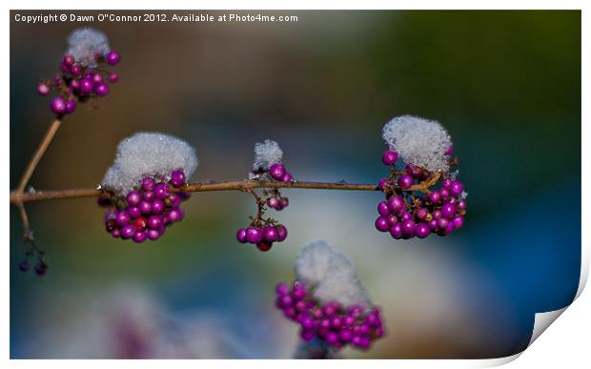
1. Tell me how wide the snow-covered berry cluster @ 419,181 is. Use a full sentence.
The breadth of the snow-covered berry cluster @ 419,181 is about 2 centimetres.
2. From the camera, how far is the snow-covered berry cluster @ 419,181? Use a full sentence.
The distance between the lens and the snow-covered berry cluster @ 419,181 is 28 centimetres.
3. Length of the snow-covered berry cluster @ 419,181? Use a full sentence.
Measured along its longest side, the snow-covered berry cluster @ 419,181 is about 3 centimetres.
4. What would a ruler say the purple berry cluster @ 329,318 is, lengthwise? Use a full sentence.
In the real world, the longest dimension of the purple berry cluster @ 329,318 is about 3 centimetres.
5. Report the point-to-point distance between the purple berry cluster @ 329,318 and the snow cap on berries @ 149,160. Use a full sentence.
The actual distance between the purple berry cluster @ 329,318 and the snow cap on berries @ 149,160 is close to 7 centimetres.
